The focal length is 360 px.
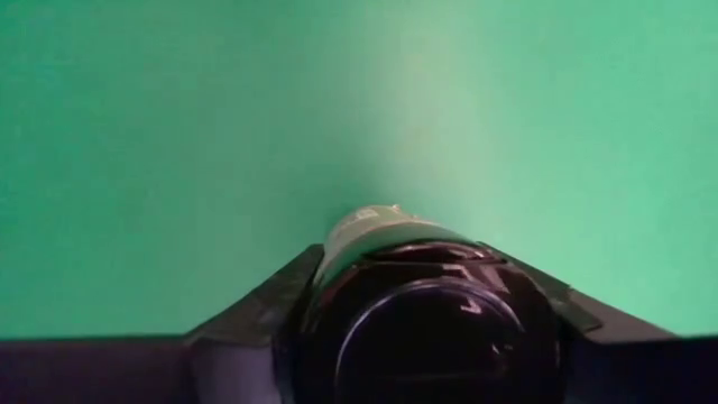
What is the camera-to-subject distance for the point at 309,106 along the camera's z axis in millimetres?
169

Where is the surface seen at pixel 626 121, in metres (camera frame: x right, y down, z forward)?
(0.130, -0.039, 0.174)

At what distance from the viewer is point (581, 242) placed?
176 millimetres

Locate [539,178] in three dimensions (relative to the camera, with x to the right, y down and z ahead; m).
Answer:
(0.087, -0.011, 0.174)

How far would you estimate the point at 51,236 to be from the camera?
167 mm

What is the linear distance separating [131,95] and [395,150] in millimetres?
124

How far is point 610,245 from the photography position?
177 mm

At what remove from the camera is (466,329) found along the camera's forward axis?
0.200 ft

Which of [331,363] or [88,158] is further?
[88,158]

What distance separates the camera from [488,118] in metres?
0.17

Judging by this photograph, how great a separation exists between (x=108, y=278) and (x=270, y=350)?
153mm

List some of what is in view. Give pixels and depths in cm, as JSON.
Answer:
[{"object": "dark spice jar", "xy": [432, 326], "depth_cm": 6.1}]

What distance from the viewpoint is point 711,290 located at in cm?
18.0

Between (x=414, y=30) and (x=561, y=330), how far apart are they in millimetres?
147

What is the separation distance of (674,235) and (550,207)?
65 millimetres

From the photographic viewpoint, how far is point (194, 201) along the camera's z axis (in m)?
0.17

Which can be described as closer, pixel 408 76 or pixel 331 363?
pixel 331 363
